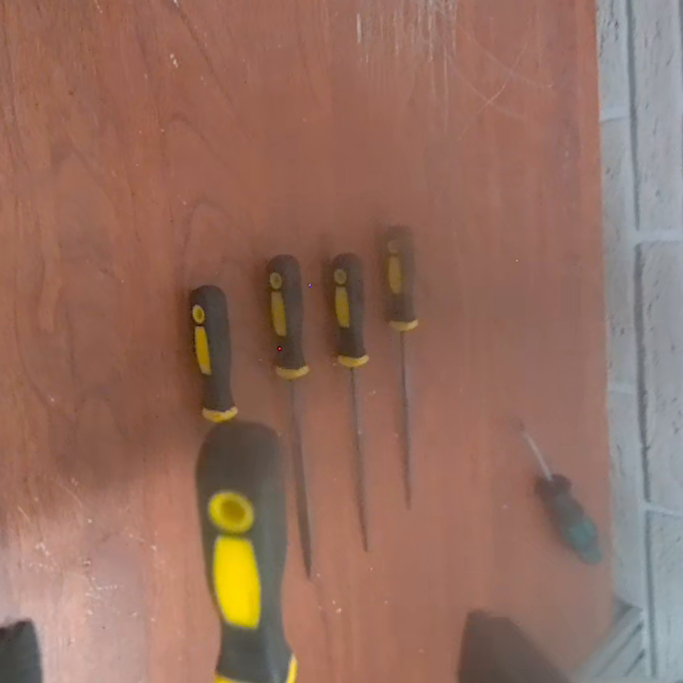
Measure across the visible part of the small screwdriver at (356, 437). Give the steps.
Physical span ≈ 17.5 cm
Edge pixels: (345, 253), (364, 549)
Apparent span = √((364 − 345)² + (549 − 253)²) = 297 px
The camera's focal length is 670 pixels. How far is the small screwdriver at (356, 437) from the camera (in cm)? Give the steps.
Depth = focal length × physical span ÷ apparent span = 670 × 17.5 ÷ 297 = 39.5 cm
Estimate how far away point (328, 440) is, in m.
0.392
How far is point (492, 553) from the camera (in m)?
0.520
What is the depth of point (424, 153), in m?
0.453
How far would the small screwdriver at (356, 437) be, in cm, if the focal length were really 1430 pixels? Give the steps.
Depth = focal length × physical span ÷ apparent span = 1430 × 17.5 ÷ 297 = 84.3 cm
